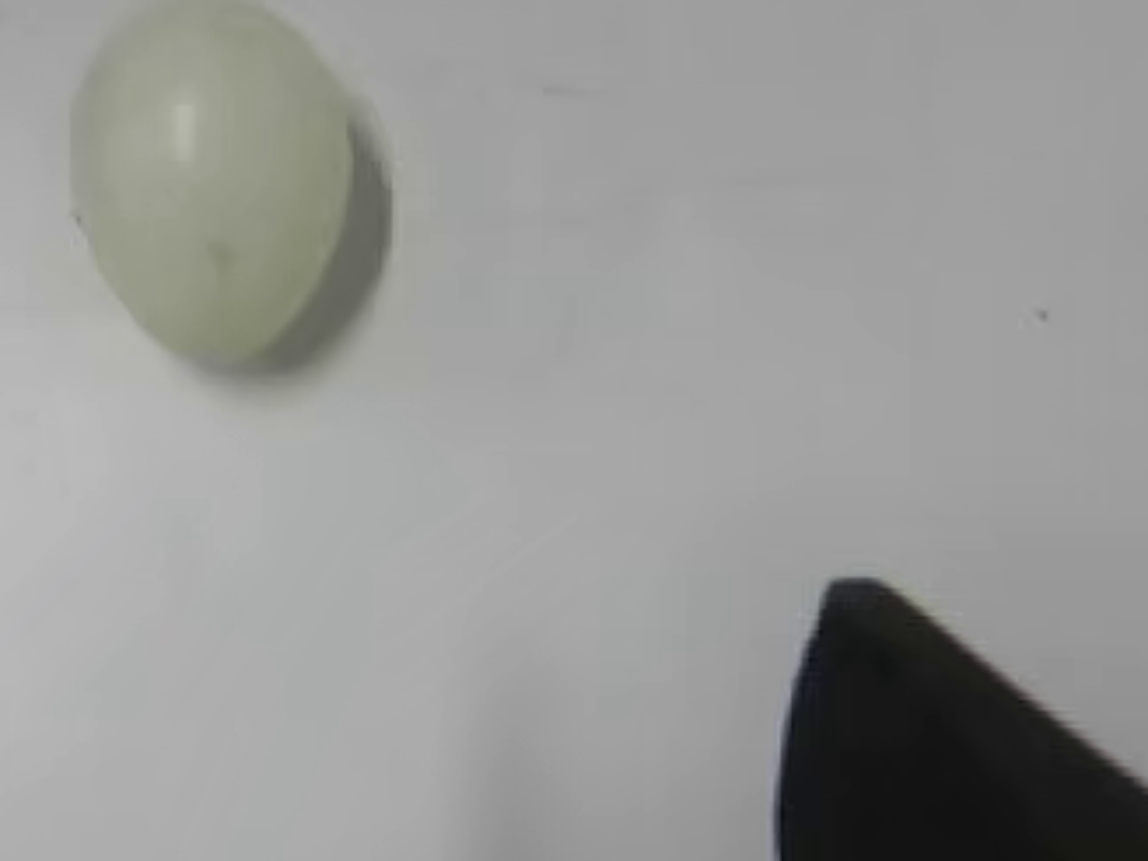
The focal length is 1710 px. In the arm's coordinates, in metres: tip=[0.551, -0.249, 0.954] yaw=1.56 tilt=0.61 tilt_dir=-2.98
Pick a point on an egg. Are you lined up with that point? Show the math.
Egg: pixel (208, 117)
Going straight down, the gripper lands at: (467, 704)
Offset right in the picture ≈ -0.036 m
Offset up in the picture ≈ 0.089 m
Picture right, in the arm's axes = (cos(yaw), sin(yaw)) = (cos(1.56), sin(1.56)) = (0.011, 1.000)
Picture up, in the arm's axes = (-sin(yaw), cos(yaw)) = (-1.000, 0.011)
Move = offset right * picture right + offset up * picture up = -0.036 * (0.011, 1.000) + 0.089 * (-1.000, 0.011) = (-0.089, -0.035) m
Target = tip + move = (0.551, -0.249) + (-0.089, -0.035) = (0.462, -0.284) m
Length of the move = sqrt((-0.089)^2 + (-0.035)^2) = 0.096 m
Lined up (within 0.02 m)? 0.096 >= 0.02, so no
